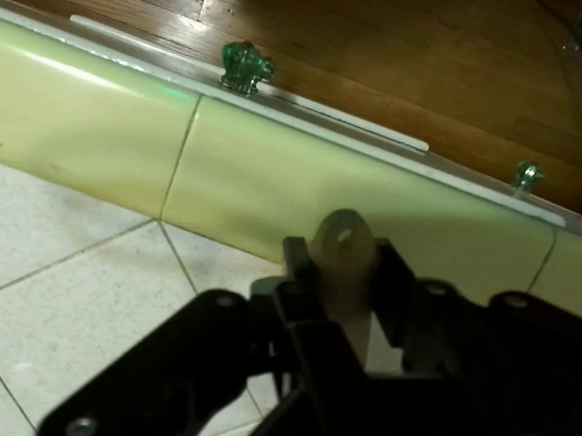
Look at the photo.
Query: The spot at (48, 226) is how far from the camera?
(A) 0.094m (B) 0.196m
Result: (B)
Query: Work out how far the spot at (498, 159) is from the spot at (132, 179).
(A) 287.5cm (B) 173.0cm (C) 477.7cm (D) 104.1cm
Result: (D)
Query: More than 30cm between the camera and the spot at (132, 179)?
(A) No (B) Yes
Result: (A)
